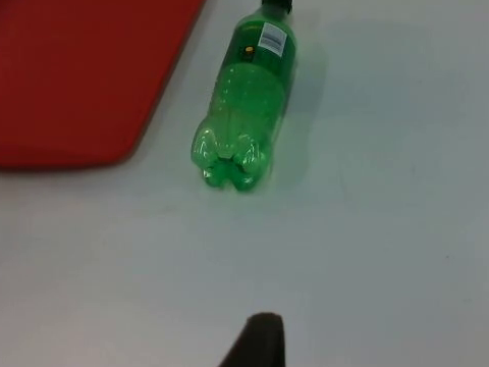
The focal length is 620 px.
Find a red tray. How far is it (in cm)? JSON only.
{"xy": [93, 4], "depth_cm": 68.5}
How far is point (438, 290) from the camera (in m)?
0.444
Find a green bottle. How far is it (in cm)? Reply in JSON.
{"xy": [233, 138], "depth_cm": 48.3}
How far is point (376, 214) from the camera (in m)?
0.489
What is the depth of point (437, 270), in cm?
45.4
